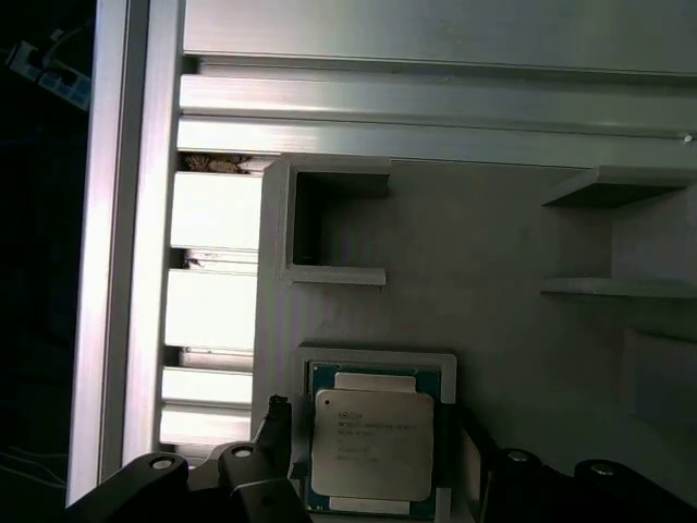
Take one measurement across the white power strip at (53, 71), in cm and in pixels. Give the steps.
Real size ≈ 7.3 cm
Edges: (45, 89), (59, 62)
Size in pixels = √((59 − 45)² + (89 − 62)²) = 30 px
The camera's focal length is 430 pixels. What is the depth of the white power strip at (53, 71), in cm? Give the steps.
Depth = focal length × real size / size in pixels = 430 × 7.3 / 30 = 104.6 cm
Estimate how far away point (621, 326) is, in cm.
16.1
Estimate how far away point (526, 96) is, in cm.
17.1
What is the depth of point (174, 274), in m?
0.174
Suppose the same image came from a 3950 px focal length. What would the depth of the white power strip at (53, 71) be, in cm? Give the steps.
Depth = focal length × real size / size in pixels = 3950 × 7.3 / 30 = 961.2 cm
